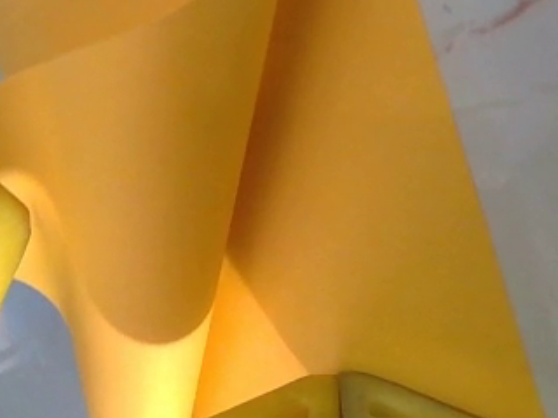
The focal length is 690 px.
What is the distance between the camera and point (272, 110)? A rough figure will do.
Somewhere near 8 centimetres.

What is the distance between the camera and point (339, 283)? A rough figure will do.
Somewhere near 9 centimetres.

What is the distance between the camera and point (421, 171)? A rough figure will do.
Somewhere near 7 centimetres.

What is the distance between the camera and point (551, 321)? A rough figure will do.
Somewhere near 6 centimetres.

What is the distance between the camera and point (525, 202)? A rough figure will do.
Somewhere near 6 centimetres.

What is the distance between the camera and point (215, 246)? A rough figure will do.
Somewhere near 10 centimetres.

